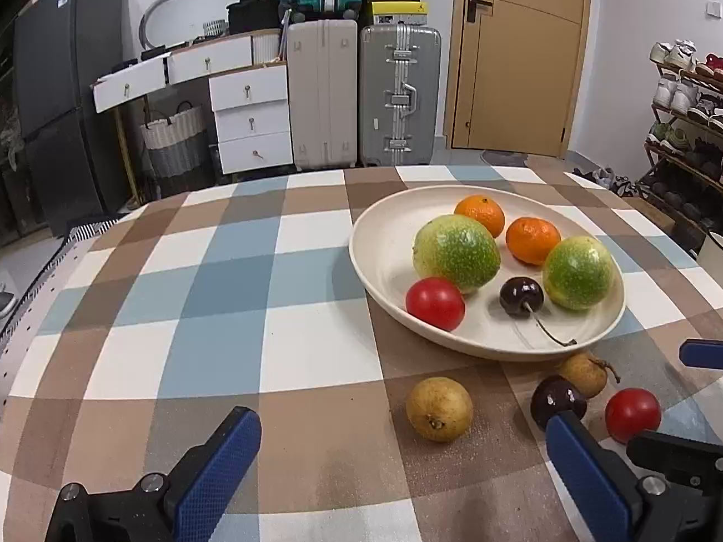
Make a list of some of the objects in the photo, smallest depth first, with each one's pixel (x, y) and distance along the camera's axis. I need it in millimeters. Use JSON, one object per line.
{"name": "red cherry tomato", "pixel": [436, 301], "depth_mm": 174}
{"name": "small orange", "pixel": [530, 240], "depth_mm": 228}
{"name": "small orange", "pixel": [482, 209], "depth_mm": 245}
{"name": "white round plate", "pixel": [381, 240], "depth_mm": 249}
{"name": "white drawer cabinet", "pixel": [197, 61], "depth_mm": 936}
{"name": "silver suitcase", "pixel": [322, 55], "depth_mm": 1079}
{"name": "white drawer cabinet", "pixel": [265, 84], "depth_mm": 1107}
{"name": "silver suitcase", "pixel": [400, 64], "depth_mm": 1147}
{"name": "white drawer cabinet", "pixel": [232, 124], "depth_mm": 1193}
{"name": "white drawer cabinet", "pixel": [267, 150], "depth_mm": 1327}

